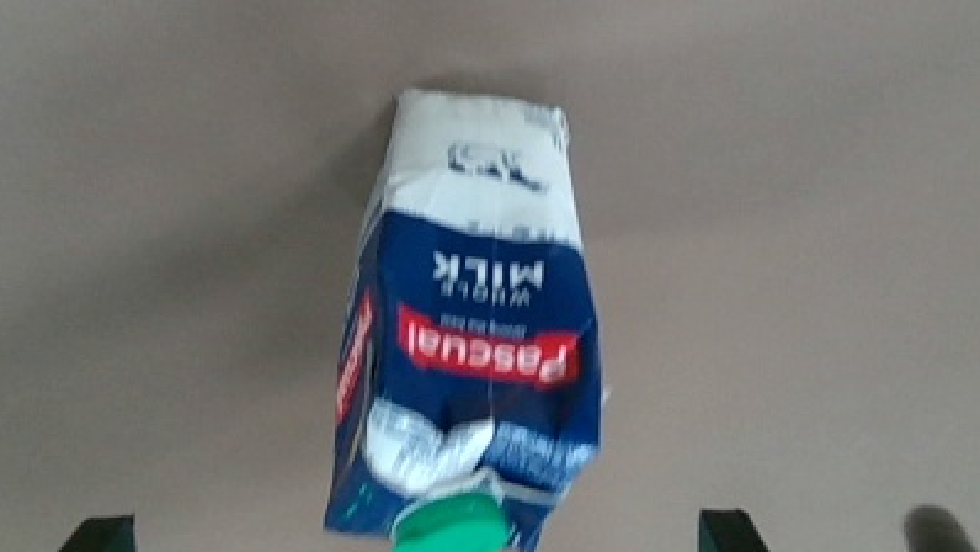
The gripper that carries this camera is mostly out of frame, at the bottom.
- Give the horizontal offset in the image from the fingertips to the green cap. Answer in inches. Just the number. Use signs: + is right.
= 0.2
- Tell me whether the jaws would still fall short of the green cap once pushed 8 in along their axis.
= No
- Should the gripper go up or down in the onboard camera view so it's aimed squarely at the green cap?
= down
